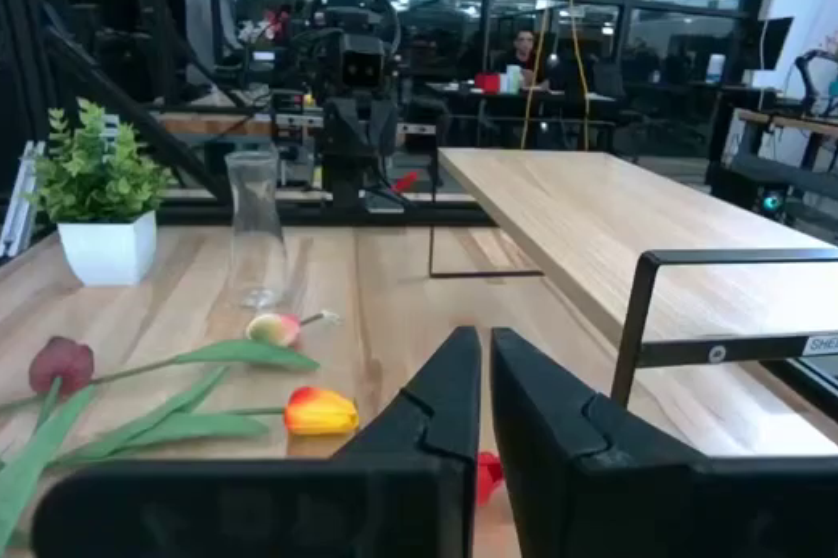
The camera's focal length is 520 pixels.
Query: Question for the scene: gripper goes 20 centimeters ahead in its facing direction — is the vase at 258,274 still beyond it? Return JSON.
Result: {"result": true}
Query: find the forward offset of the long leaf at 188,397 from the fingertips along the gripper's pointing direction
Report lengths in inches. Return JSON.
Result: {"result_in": 8.5}
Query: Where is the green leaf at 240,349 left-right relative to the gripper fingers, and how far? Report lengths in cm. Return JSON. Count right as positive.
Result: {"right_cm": -17.1}
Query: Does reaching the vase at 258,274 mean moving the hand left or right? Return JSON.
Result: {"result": "left"}
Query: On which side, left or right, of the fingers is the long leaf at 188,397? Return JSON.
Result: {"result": "left"}
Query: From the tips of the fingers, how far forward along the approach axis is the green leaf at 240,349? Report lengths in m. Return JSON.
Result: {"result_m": 0.261}
